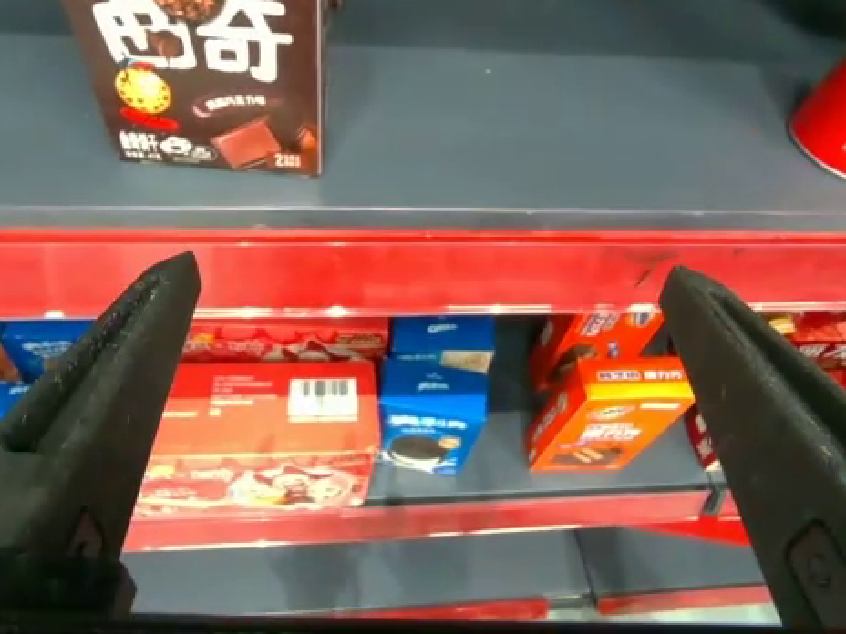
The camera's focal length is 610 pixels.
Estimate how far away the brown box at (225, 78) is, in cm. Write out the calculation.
Real span ≈ 8.8 cm
Edge pixels: (92, 78), (325, 78)
Span in pixels = 325 - 92 = 233 px
Depth = focal length · real span / span in pixels = 610 · 8.8 / 233 = 23.0 cm
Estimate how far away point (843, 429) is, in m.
0.085
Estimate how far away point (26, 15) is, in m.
0.331
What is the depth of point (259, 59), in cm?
21.7
